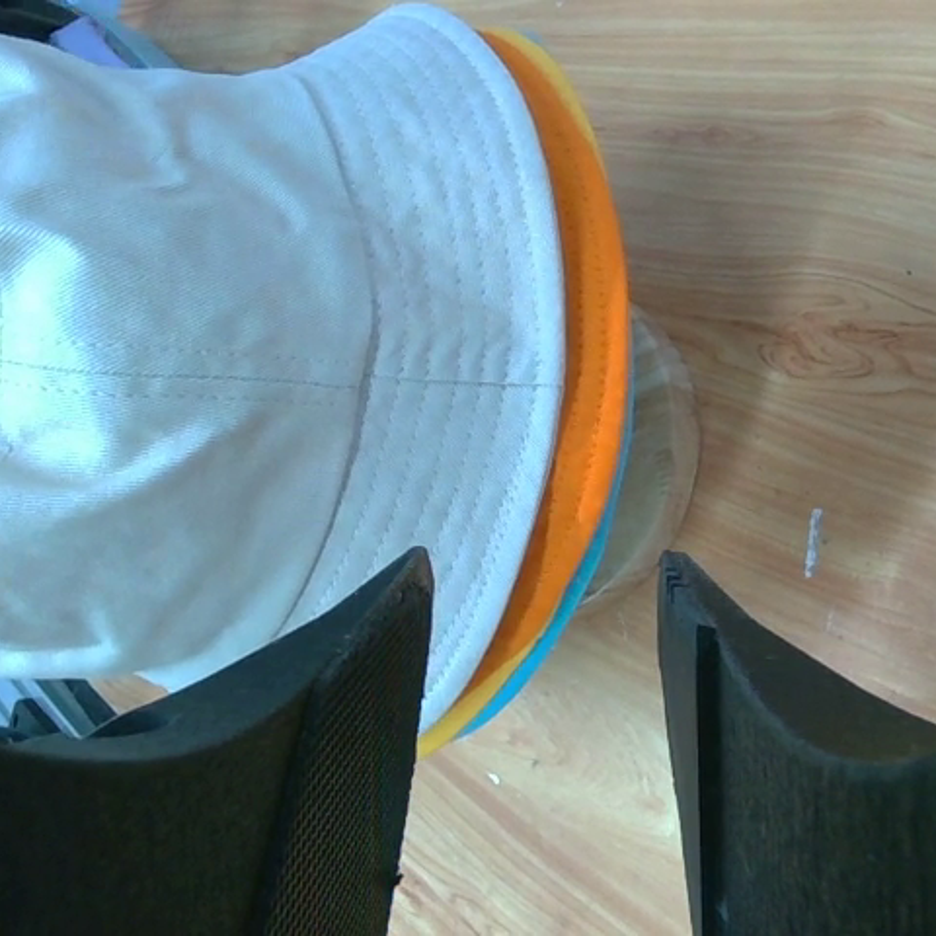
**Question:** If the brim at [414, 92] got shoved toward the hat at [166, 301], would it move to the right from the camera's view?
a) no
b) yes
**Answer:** a

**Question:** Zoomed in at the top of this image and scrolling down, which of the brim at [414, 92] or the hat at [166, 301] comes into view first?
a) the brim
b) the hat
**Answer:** a

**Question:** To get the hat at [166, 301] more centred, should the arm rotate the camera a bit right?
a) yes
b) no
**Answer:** b

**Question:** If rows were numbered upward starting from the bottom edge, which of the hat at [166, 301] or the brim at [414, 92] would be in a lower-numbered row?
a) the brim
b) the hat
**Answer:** b

